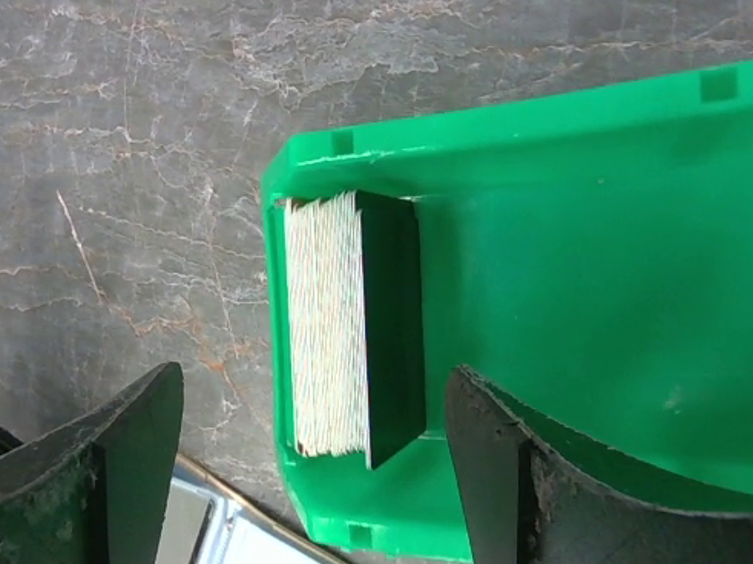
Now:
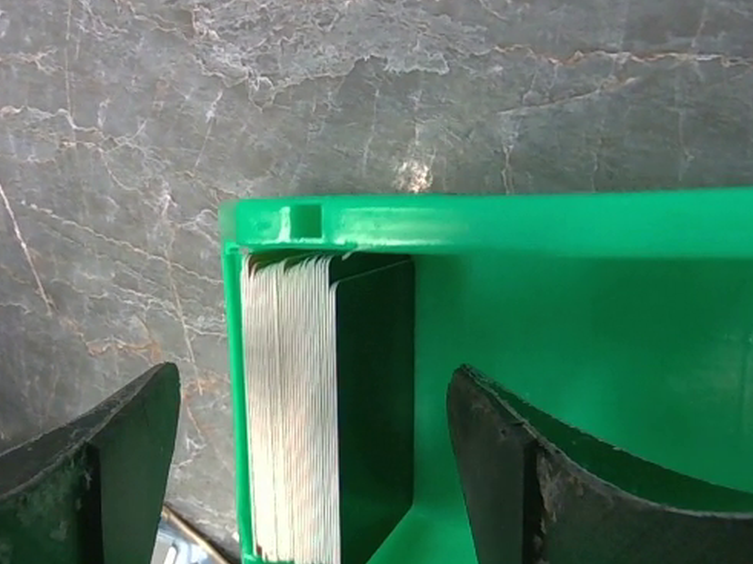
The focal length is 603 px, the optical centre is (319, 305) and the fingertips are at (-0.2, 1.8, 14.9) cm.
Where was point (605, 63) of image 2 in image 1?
[555, 54]
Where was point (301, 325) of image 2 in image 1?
[334, 246]
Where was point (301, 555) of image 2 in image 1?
[336, 444]
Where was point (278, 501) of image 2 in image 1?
[317, 400]
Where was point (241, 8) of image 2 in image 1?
[273, 35]
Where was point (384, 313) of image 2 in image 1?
[396, 249]
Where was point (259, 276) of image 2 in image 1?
[299, 213]
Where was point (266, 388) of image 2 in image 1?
[306, 308]
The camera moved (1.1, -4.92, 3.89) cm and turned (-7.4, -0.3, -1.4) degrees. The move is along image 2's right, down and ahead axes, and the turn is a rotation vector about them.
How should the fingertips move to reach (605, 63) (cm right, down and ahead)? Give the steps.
Match in image 1: (555, 54)
Lens distortion: small
With the camera's turn undone = (555, 54) rotated by (7.4, 0.3, 1.4) degrees = (582, -37)
Disparity in y = -37 - 63 = -100 px
Pixels from centre = -37 - 305 = -342 px
Depth = (focal length * move down - pixels from centre * move ahead) / disparity = (603 * (-4.92) - (-342) * 3.89) / (-100) = (-2966.76 - (-1330.38)) / (-100) = -1636.38 / (-100) = 16.4 cm
Right of the camera: about 7.9 cm
Down from the camera: about -6.7 cm
Offset = (right, down, depth) - fingertips = (7.9, -6.7, 16.4) - (-0.2, 1.8, 14.9) = (8.1, -8.5, 1.5) cm
If I closed now, would that point be between the fingertips? no
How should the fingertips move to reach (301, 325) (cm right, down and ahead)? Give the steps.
Match in image 1: (334, 246)
Lens distortion: small
With the camera's turn undone = (334, 246) rotated by (7.4, 0.3, 1.4) degrees = (340, 166)
Disparity in y = 166 - 325 = -159 px
Pixels from centre = 166 - 305 = -139 px
Depth = (focal length * move down - pixels from centre * move ahead) / disparity = (603 * (-4.92) - (-139) * 3.89) / (-159) = (-2966.76 - (-540.71)) / (-159) = -2426.05 / (-159) = 15.3 cm
Right of the camera = (x - centre x) * depth / focal length = (301 - 319) * 15.3 / 603 = -0.5 cm
Down from the camera = (y - centre y) * depth / focal length = (325 - 305) * 15.3 / 603 = 0.5 cm
Offset = (right, down, depth) - fingertips = (-0.5, 0.5, 15.3) - (-0.2, 1.8, 14.9) = (-0.3, -1.3, 0.4) cm
If I closed now, would that point be between the fingertips? maybe
